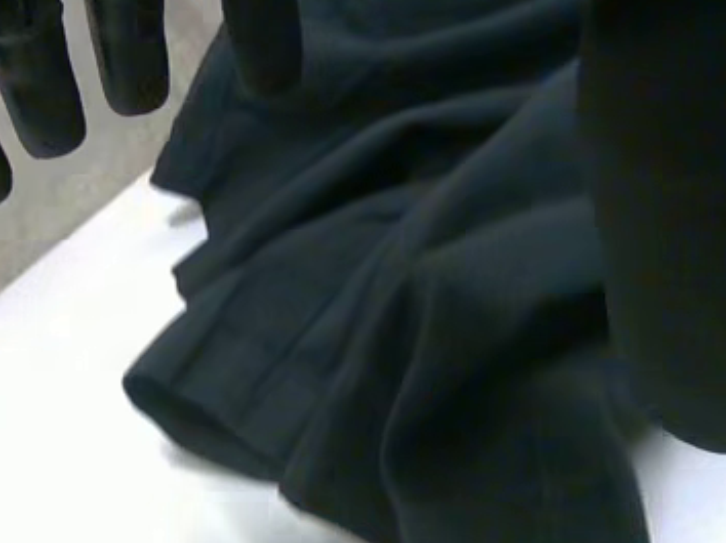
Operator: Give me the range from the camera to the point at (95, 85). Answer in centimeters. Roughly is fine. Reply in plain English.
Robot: From where the picture was taken, the point at (95, 85) is about 72 centimeters away.
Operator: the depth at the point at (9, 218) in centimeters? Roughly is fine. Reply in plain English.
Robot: The distance between the camera and the point at (9, 218) comes out to 71 centimeters.
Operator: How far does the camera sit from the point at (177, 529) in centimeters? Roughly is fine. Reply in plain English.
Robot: The depth of the point at (177, 529) is 30 centimeters.
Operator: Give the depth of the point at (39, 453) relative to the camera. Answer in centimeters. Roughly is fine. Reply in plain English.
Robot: The point at (39, 453) has a depth from the camera of 41 centimeters.
